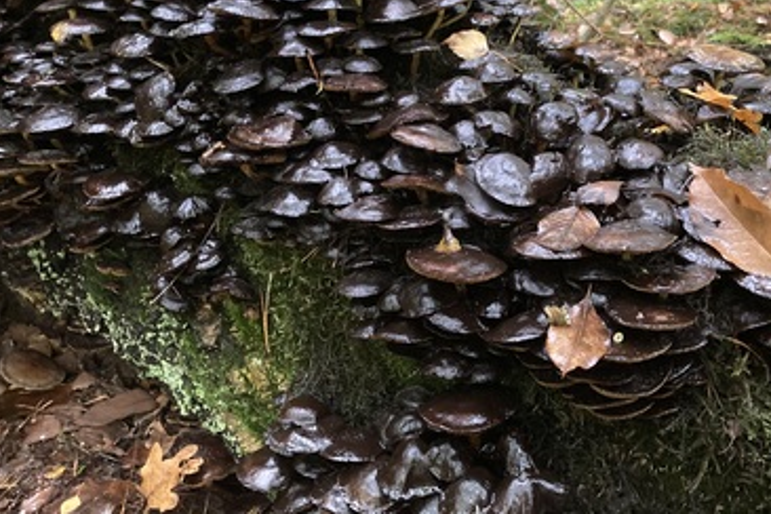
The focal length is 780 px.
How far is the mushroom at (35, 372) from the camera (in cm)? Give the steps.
Edges: (0, 364), (65, 376)
Physical size ≈ 8.8 cm
Size in pixels = sqrt((65 - 0)^2 + (376 - 364)^2) = 66 px
Distance = focal length * physical size / size in pixels = 780 * 8.8 / 66 = 104.0 cm
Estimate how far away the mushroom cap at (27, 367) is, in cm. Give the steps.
Edges: (0, 373), (65, 373)
Physical size ≈ 8.8 cm
Size in pixels = 65 - 0 = 65 px
Distance = focal length * physical size / size in pixels = 780 * 8.8 / 65 = 105.6 cm
